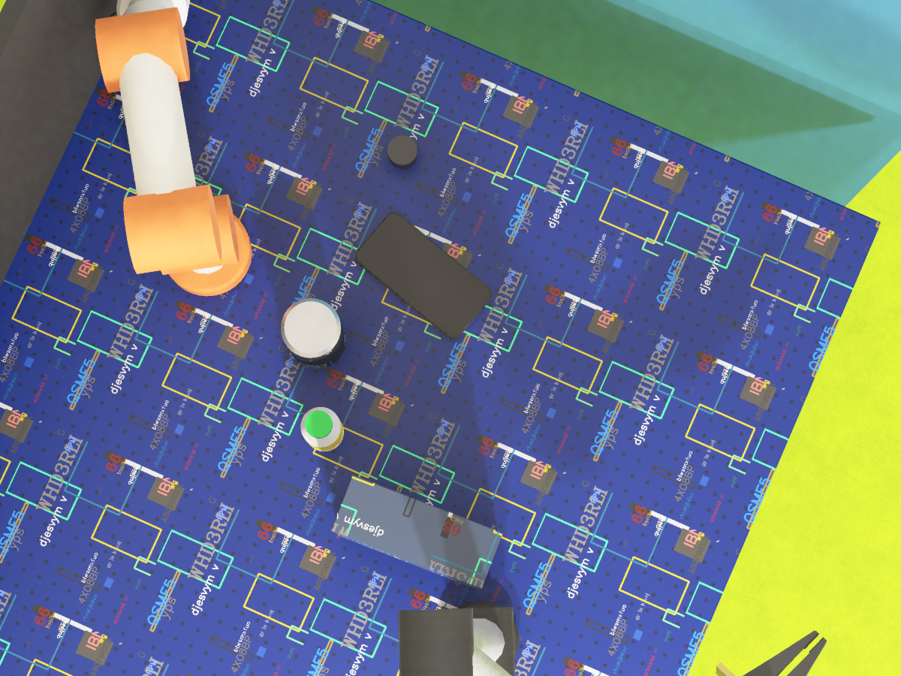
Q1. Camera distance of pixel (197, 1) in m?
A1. approx. 2.56 meters

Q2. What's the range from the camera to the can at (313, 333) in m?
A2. approx. 2.39 meters

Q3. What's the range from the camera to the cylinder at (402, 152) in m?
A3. approx. 2.51 meters

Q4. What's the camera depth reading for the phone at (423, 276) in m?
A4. approx. 2.51 meters

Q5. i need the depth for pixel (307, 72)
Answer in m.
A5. approx. 2.55 meters

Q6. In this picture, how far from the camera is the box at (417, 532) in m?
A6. approx. 2.27 meters

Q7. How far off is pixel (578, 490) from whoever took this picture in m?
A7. approx. 2.49 meters

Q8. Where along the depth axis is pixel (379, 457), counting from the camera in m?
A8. approx. 2.49 meters

